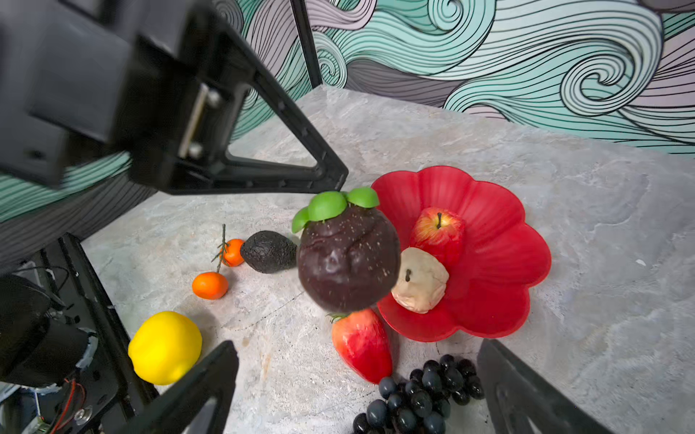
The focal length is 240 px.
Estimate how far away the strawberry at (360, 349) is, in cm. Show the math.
Real size: about 5.3 cm
Endpoints: (341, 358), (388, 338)
Apparent size = sqrt((388 - 341)^2 + (358 - 338)^2) = 51 px
Distance from the camera = focal length * real size / apparent size = 240 * 5.3 / 51 = 24.9 cm
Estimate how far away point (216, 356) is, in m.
0.08
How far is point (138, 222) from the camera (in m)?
0.49
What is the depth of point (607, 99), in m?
0.44
